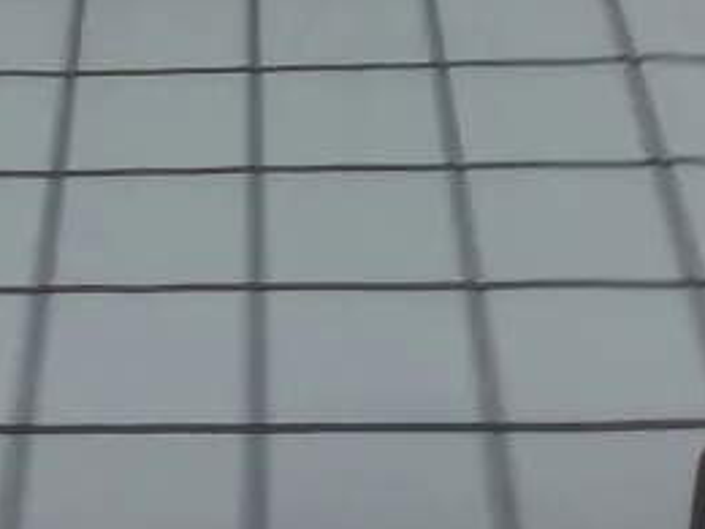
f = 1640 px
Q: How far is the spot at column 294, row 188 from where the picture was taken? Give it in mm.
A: About 390 mm.
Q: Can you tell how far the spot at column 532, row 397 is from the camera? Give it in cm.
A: I'd say 34.7 cm.
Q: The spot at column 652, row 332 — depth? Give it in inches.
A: Its depth is about 14.2 in.
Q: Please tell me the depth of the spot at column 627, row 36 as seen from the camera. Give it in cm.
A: The camera is 43.8 cm from the spot at column 627, row 36.
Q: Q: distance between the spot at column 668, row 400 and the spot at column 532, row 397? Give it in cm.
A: The distance is about 2.7 cm.
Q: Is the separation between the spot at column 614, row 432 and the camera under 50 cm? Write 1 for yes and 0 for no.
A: 1
